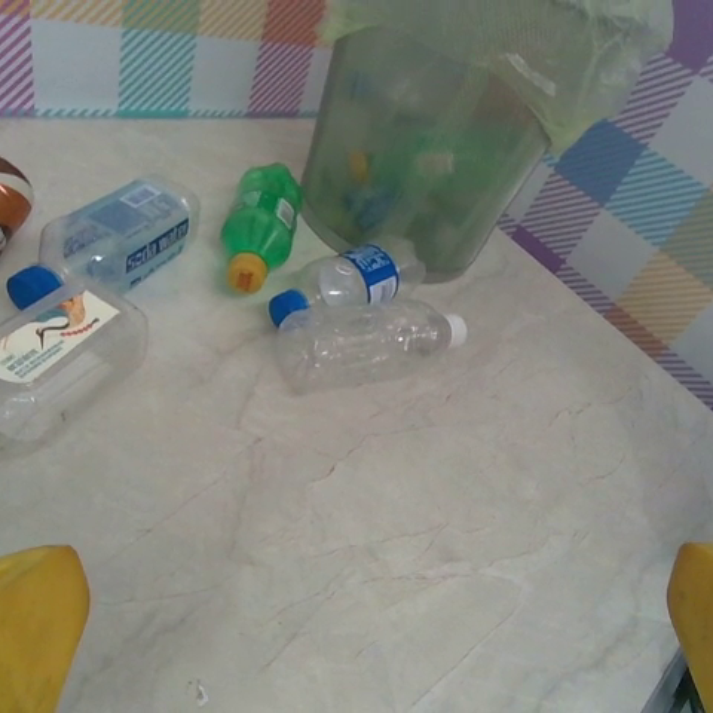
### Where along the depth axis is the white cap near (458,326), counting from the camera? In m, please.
0.499 meters

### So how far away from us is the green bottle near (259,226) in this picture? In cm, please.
47.8 centimeters

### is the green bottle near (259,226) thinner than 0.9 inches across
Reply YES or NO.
NO

